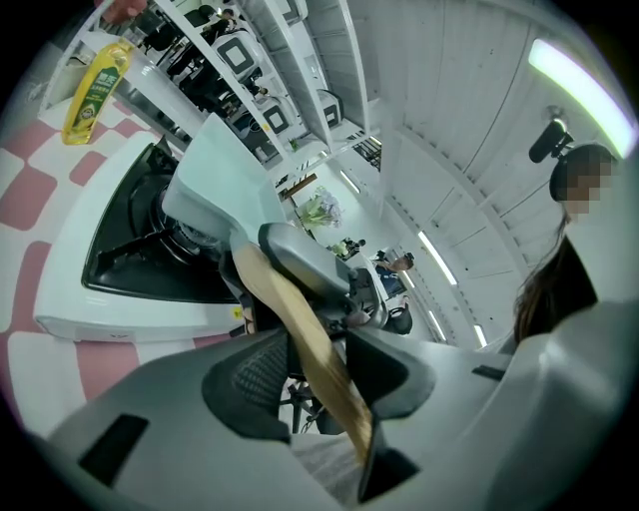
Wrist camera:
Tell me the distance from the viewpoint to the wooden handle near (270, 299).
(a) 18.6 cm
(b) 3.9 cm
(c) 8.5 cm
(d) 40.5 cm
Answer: c
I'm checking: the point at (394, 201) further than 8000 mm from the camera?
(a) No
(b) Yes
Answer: a
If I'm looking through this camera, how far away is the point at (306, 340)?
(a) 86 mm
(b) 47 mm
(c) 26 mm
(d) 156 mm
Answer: a
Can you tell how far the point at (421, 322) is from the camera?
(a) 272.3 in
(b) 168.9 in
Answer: b
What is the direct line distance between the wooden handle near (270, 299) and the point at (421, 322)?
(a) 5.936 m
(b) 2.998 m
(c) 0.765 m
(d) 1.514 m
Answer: a
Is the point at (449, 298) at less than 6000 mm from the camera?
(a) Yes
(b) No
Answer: a
